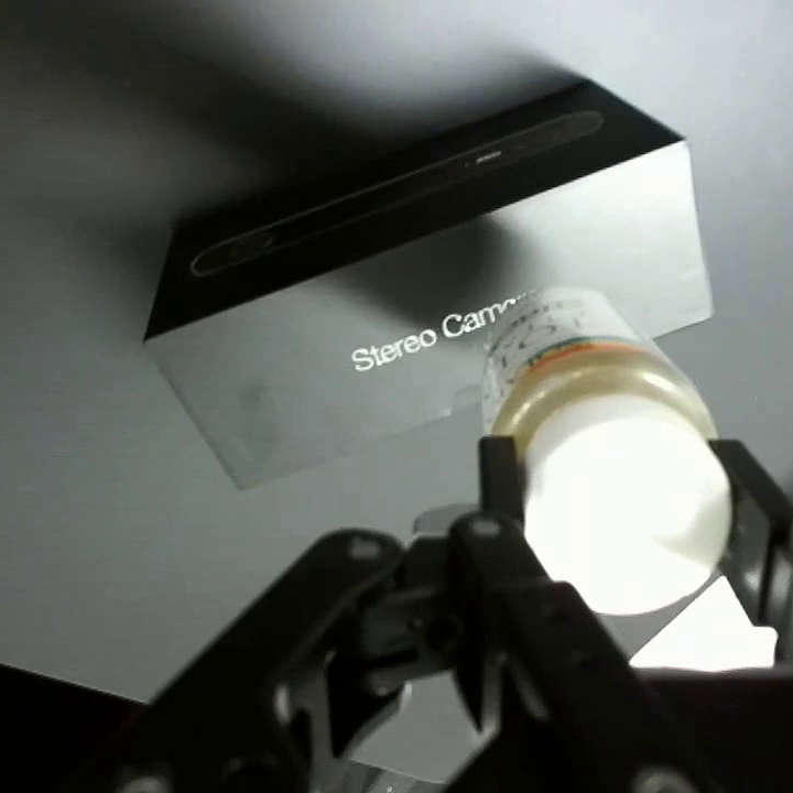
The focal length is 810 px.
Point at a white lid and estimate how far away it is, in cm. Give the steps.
Position in the image: (629, 486)
Edges: (626, 394), (629, 613)
Span in the image = √((629 − 626)² + (613 − 394)²) = 219 px
Physical span ≈ 4.2 cm
Distance from the camera = focal length × physical span ÷ span in the image = 810 × 4.2 ÷ 219 = 15.5 cm
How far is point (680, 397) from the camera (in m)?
0.17
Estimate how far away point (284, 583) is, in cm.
11.0
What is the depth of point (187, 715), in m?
0.09
